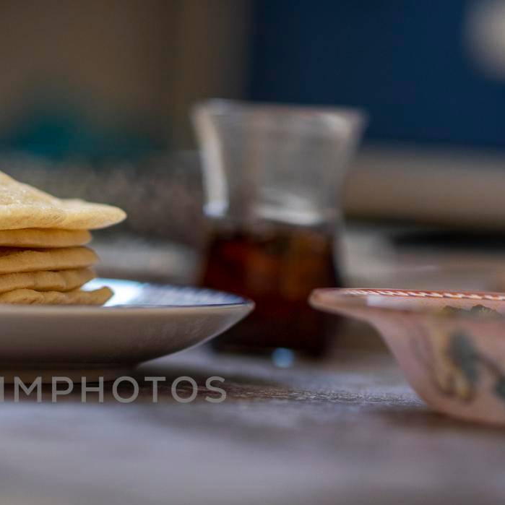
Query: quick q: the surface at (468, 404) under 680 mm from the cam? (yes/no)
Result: yes
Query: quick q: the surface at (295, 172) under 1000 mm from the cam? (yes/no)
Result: yes
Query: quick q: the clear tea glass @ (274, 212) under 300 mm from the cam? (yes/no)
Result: no
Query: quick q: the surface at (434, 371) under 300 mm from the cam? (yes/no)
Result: no
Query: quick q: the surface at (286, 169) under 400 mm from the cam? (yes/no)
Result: no
